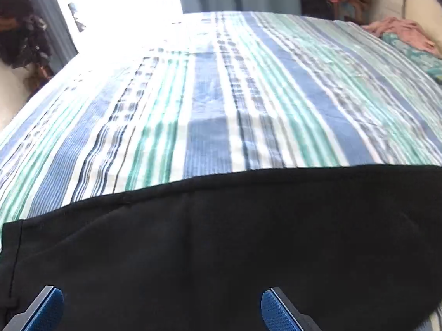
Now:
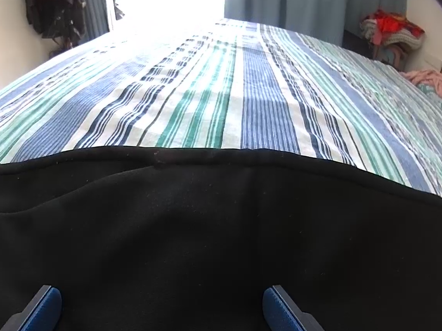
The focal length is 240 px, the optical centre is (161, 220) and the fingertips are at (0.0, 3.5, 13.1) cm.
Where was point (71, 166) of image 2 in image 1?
[74, 214]
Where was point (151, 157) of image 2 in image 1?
[122, 200]
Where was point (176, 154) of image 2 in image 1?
[138, 194]
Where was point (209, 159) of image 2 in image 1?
[158, 194]
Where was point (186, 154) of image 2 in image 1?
[145, 193]
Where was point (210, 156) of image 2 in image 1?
[158, 192]
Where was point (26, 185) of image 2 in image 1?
[47, 232]
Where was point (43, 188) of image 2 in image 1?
[60, 233]
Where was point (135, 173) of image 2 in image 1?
[114, 216]
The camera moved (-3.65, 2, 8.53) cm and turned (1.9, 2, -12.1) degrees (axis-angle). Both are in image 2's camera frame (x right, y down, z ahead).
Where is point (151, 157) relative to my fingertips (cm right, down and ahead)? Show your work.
In image 1: (122, 200)
Lens distortion: small
Corrected for the turn = (122, 200) rotated by (-1.9, -2, 12.1) degrees = (118, 199)
Shift in y = 199 − 157 = 42 px
Pixels from centre = 199 − 220 = -21 px
Depth = (focal length × move down − pixels from centre × move ahead) / shift = (240 × 2 − (-21) × 8.53) / 42 = (480 − (-179.13)) / 42 = 659.13 / 42 = 15.7 cm
Right of the camera = (x − centre x) × depth / focal length = (151 − 161) × 15.7 / 240 = -0.7 cm
Down from the camera = (y − centre y) × depth / focal length = (157 − 220) × 15.7 / 240 = -4.1 cm
From the fingertips = (right, down, depth) − fingertips = (-0.7, -4.1, 15.7) − (0.0, 3.5, 13.1) = (-0.7, -7.6, 2.6) cm
Between the fingers? no
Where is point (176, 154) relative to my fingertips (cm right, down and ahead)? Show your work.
In image 1: (138, 194)
Lens distortion: small
Corrected for the turn = (138, 194) rotated by (-1.9, -2, 12.1) degrees = (135, 197)
Shift in y = 197 − 154 = 43 px
Pixels from centre = 197 − 220 = -23 px
Depth = (focal length × move down − pixels from centre × move ahead) / shift = (240 × 2 − (-23) × 8.53) / 43 = (480 − (-196.19)) / 43 = 676.19 / 43 = 15.7 cm
Right of the camera = (x − centre x) × depth / focal length = (176 − 161) × 15.7 / 240 = 1.0 cm
Down from the camera = (y − centre y) × depth / focal length = (154 − 220) × 15.7 / 240 = -4.3 cm
From the fingertips = (right, down, depth) − fingertips = (1.0, -4.3, 15.7) − (0.0, 3.5, 13.1) = (1.0, -7.8, 2.6) cm
Between the fingers? no
